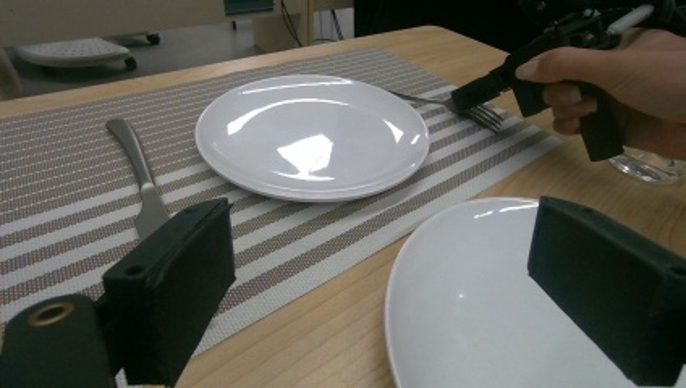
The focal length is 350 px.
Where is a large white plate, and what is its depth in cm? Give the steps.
Location: (311, 138)
Opposite edges: (196, 139), (427, 139)
Size in pixels = 427 − 196 = 231 px
Actual size ≈ 19.3 cm
Distance from the camera = focal length × actual size / size in pixels = 350 × 19.3 / 231 = 29.2 cm
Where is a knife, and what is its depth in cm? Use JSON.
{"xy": [152, 215], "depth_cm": 23.3}
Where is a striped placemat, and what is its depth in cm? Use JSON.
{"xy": [70, 201], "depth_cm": 24.3}
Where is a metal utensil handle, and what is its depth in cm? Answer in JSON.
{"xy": [117, 125], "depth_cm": 30.4}
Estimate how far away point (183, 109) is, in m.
0.347
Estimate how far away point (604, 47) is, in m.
0.250
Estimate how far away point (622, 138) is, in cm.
27.7
